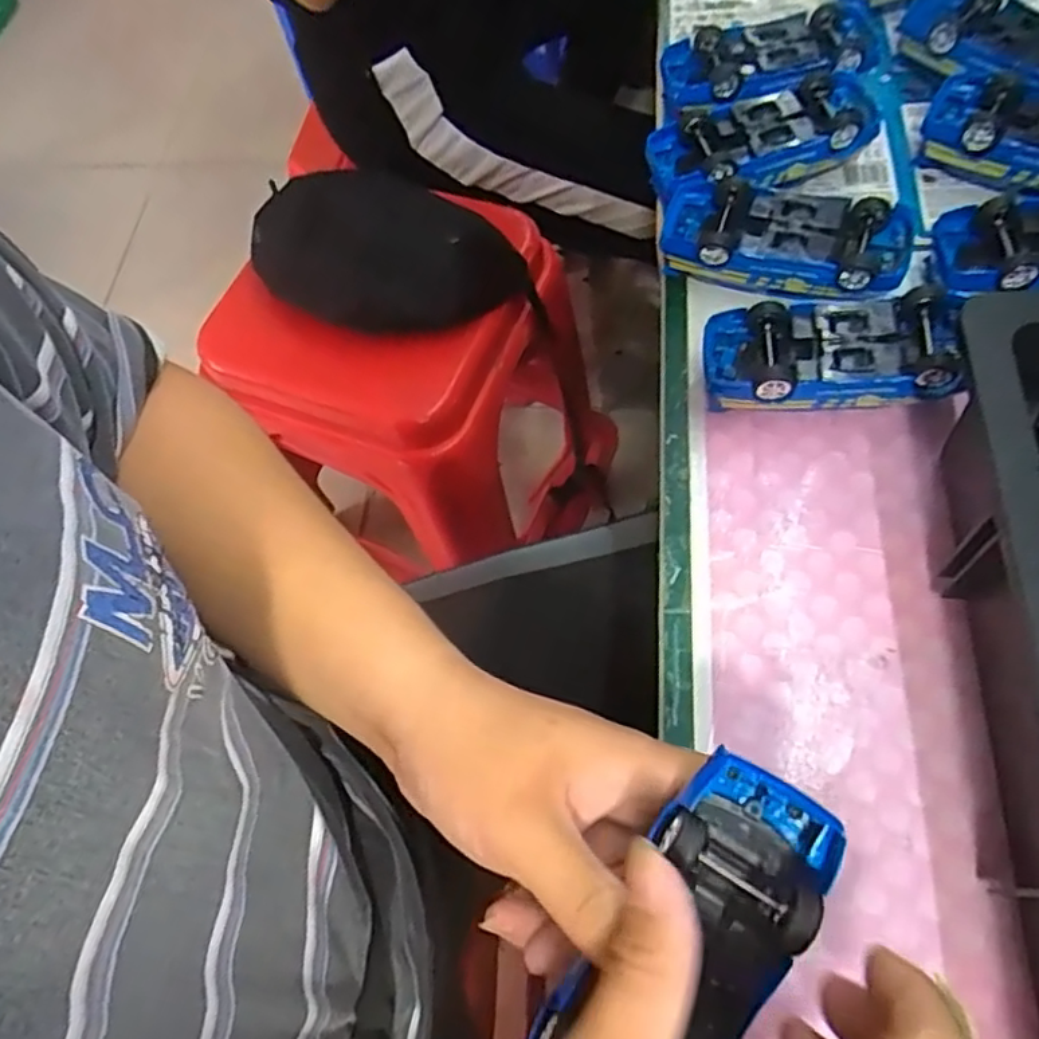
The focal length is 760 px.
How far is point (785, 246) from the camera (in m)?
0.408
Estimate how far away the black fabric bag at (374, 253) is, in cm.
71.3
